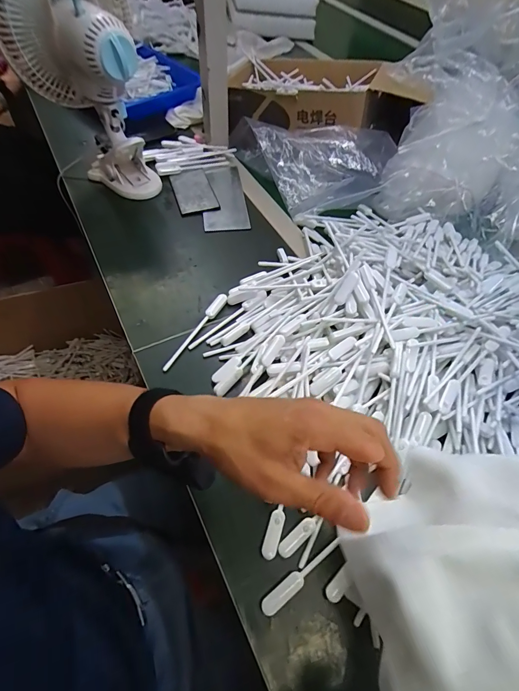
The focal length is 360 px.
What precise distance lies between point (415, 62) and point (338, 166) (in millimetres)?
210

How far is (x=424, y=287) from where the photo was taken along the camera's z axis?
19.61 inches

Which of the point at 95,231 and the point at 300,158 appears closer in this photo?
the point at 95,231

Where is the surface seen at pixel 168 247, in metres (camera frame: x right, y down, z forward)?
(-0.149, -0.160, 0.583)

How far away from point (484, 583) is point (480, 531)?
0.039 m

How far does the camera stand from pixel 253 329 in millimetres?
489

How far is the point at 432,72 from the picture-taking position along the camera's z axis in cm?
64.0

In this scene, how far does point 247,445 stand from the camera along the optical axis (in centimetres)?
24.8

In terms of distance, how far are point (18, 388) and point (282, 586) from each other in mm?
311

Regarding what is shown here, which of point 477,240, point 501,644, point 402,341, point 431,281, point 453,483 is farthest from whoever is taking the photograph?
point 477,240

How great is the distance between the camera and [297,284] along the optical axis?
503mm

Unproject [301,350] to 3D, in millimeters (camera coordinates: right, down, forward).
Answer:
(51, 5, 438)

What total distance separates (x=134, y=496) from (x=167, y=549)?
9.3 centimetres

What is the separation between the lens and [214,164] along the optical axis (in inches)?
28.39

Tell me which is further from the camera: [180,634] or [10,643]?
[180,634]

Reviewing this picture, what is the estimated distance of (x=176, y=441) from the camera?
0.280 m

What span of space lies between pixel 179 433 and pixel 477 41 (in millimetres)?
914

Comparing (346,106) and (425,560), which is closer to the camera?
(425,560)

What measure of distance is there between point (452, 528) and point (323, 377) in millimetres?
200

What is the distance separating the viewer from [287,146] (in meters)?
0.668

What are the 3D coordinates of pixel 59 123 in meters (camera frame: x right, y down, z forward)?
(-0.427, -0.475, 0.766)

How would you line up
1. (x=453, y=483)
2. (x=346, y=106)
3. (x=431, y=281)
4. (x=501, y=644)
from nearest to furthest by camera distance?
1. (x=501, y=644)
2. (x=453, y=483)
3. (x=431, y=281)
4. (x=346, y=106)

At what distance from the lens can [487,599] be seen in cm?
21.9
